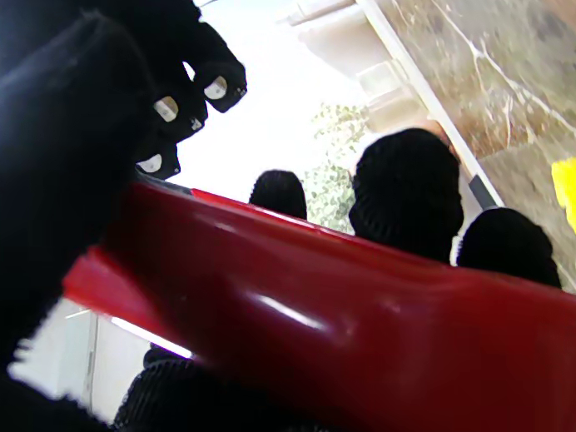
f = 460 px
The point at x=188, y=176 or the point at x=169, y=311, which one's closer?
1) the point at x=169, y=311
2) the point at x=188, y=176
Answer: 1) the point at x=169, y=311
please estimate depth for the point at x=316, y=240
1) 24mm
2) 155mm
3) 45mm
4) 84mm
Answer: 4) 84mm
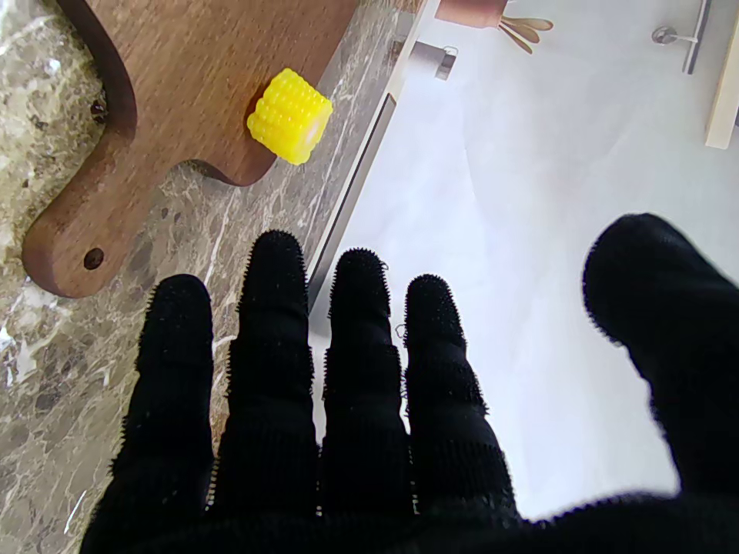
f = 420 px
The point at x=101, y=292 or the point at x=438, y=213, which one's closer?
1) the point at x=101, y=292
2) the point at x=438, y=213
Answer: 1) the point at x=101, y=292
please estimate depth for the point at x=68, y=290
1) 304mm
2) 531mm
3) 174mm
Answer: 3) 174mm
